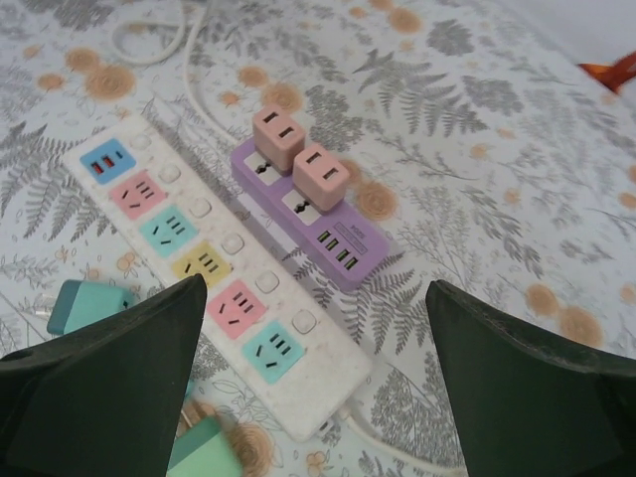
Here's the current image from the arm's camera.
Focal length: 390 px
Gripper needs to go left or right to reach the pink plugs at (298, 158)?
left

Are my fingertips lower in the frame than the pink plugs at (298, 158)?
yes

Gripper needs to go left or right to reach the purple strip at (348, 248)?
right

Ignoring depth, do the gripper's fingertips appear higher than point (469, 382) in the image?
yes

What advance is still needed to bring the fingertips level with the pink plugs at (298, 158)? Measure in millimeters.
153 mm

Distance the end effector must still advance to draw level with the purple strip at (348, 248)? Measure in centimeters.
11.8 cm

